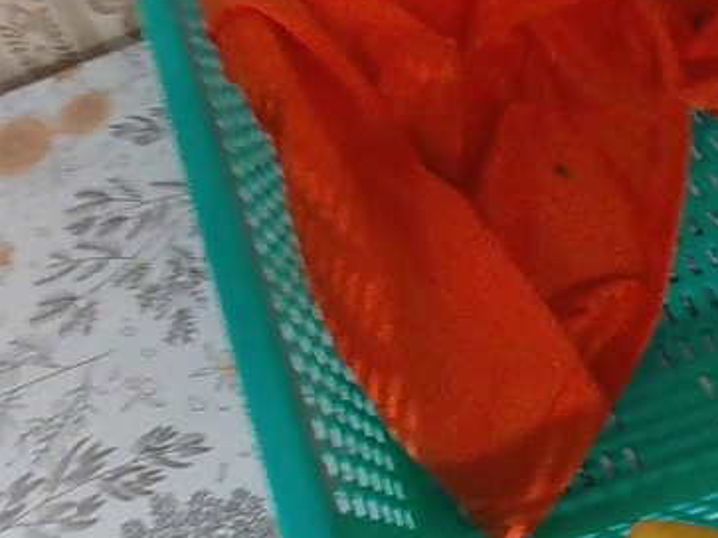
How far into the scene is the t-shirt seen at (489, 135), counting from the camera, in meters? 0.340
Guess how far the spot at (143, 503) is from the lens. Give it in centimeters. 30.4
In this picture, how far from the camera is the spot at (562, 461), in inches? 10.2
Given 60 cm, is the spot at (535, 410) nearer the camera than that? Yes
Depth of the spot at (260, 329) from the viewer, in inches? 8.6
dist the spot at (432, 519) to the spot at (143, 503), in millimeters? 116
